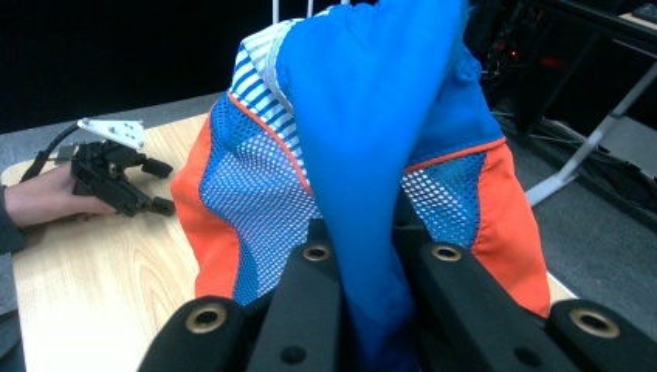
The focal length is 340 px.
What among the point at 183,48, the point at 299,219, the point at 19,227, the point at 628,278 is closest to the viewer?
the point at 299,219

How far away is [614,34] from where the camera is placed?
85.3cm

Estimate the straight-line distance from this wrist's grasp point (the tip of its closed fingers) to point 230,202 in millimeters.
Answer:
43

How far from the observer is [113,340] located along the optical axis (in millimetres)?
367

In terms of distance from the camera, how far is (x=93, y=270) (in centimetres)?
41.8

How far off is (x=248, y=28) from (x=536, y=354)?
1.801m

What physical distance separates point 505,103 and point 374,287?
7.501 feet

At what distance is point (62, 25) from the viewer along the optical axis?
47.47 inches

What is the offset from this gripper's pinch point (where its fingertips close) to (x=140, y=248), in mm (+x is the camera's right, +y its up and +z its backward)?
(-259, -78, -335)

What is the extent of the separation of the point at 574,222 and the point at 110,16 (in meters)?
2.051

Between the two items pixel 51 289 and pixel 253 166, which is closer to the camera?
pixel 253 166

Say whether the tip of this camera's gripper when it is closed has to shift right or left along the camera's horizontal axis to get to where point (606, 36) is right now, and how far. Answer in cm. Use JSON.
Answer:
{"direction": "right", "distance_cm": 71.1}

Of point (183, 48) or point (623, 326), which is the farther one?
point (183, 48)

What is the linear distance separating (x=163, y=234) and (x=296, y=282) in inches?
18.16

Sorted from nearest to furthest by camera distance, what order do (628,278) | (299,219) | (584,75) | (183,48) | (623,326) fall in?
(623,326), (299,219), (628,278), (183,48), (584,75)

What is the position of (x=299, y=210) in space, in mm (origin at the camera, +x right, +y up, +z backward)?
(-9, -8, -111)

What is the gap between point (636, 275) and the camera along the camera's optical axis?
4.195 feet

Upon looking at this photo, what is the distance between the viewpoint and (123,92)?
1468mm

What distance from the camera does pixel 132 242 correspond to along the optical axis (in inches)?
17.78

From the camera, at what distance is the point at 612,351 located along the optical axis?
4.9 centimetres

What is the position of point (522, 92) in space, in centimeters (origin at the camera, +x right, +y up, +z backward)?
(106.3, 50.9, -182.4)

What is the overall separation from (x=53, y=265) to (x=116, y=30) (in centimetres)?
124.1

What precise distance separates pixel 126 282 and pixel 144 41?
51.88 inches

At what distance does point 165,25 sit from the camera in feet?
4.584

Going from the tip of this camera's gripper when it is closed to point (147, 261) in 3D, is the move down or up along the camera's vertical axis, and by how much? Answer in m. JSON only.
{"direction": "down", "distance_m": 0.092}

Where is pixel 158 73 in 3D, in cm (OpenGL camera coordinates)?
(-75.8, 50.2, -150.2)

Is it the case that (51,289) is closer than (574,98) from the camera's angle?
Yes
